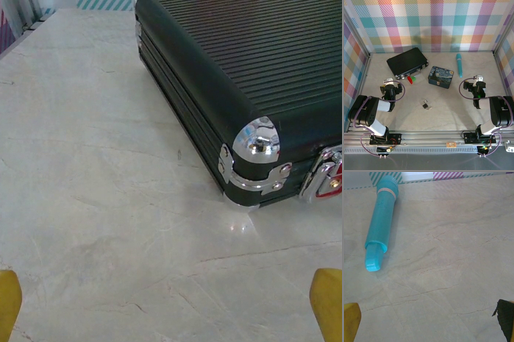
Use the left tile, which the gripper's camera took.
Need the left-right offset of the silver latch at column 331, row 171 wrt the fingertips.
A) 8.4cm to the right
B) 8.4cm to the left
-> A
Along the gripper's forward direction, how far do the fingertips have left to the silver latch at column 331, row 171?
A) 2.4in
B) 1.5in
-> A
